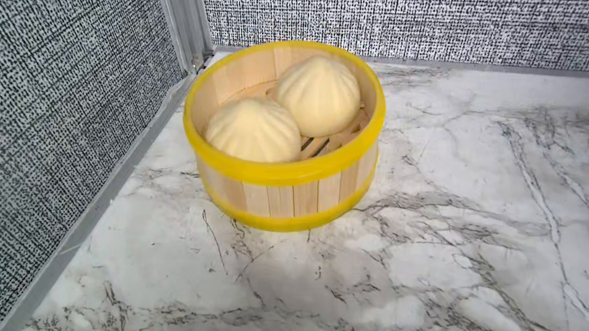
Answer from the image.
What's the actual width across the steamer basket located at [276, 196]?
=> Around 14.2 cm.
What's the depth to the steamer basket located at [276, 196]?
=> Around 23.0 cm.
